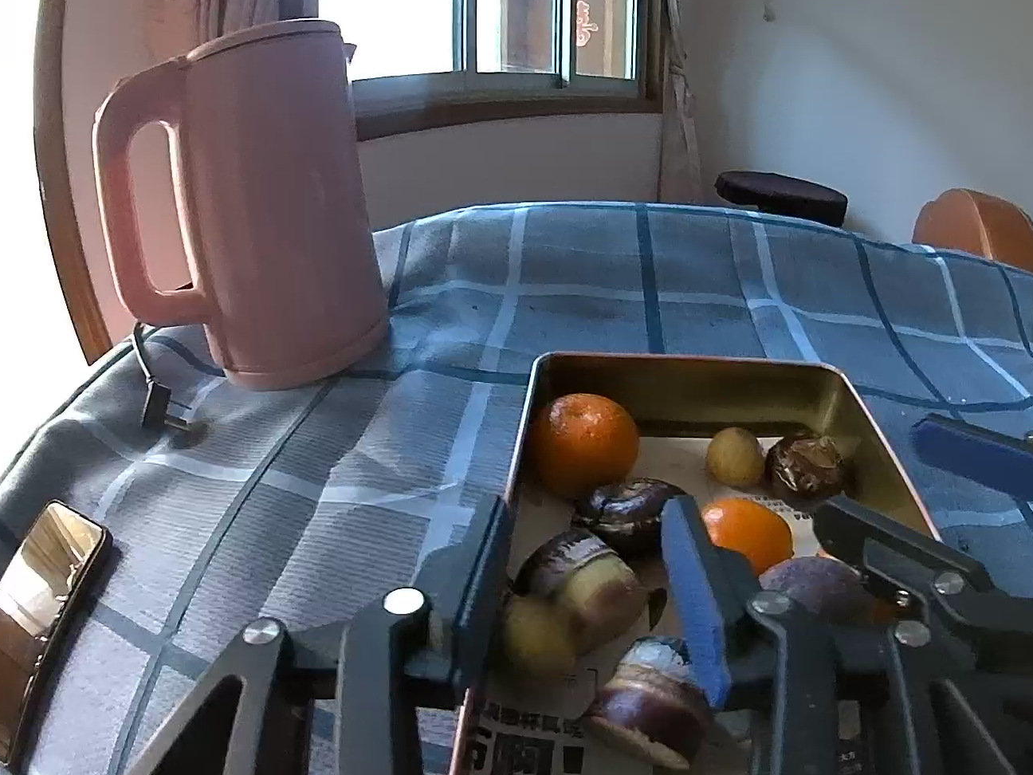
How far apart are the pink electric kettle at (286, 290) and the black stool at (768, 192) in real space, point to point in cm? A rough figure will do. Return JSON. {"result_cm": 203}
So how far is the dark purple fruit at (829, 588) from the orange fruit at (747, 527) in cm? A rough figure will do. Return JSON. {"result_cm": 4}
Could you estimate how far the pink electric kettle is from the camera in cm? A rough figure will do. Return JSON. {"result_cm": 26}
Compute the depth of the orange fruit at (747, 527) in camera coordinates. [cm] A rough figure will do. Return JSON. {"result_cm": 16}
